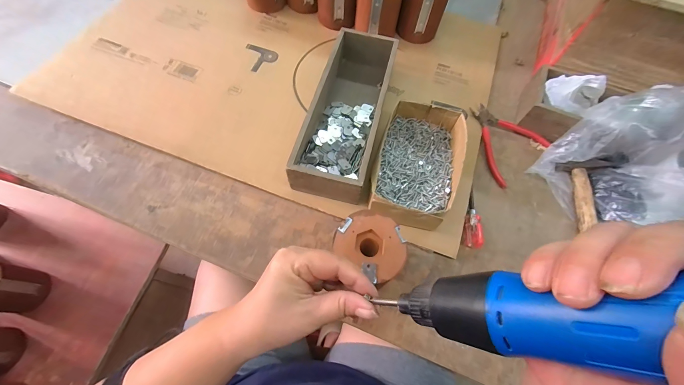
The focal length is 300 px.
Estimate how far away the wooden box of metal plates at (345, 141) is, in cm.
45.9
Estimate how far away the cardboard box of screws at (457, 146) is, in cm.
42.8
